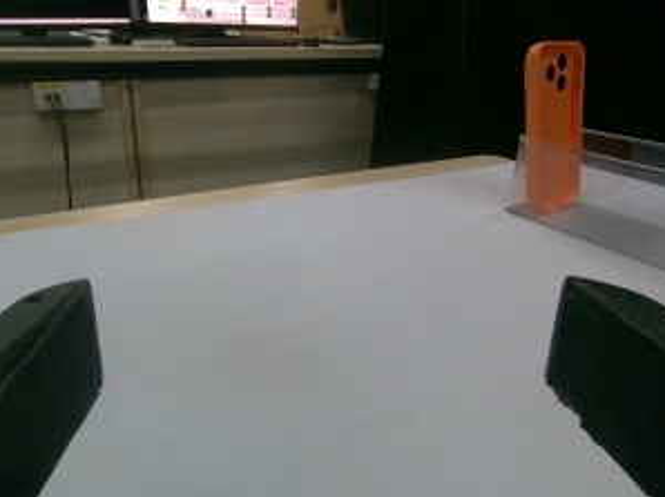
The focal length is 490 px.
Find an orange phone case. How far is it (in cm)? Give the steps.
Location: (554, 61)
Edges: (554, 43), (554, 208)
Span in pixels = 208 - 43 = 165 px
Actual span ≈ 15.2 cm
Distance from the camera = focal length * actual span / span in pixels = 490 * 15.2 / 165 = 45.1 cm
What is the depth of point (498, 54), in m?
1.29
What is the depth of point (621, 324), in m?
0.08
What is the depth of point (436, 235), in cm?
41.7
